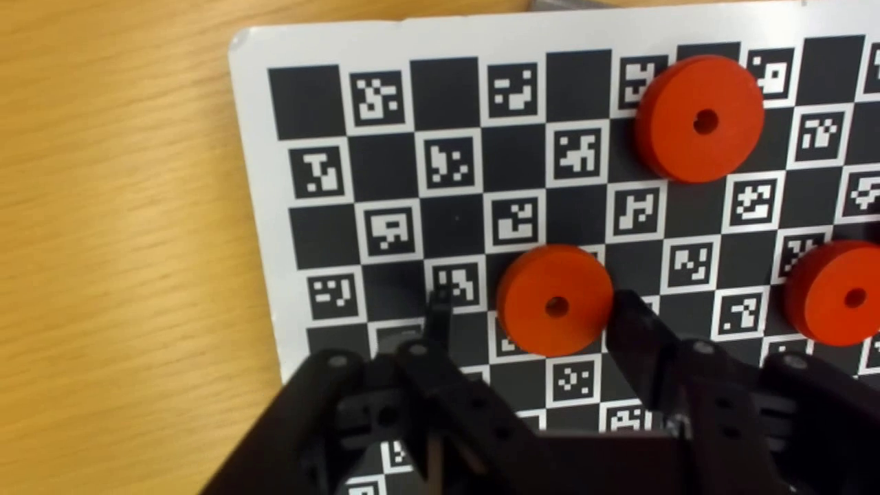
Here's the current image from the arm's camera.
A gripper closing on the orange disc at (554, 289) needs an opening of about 0.04 m.
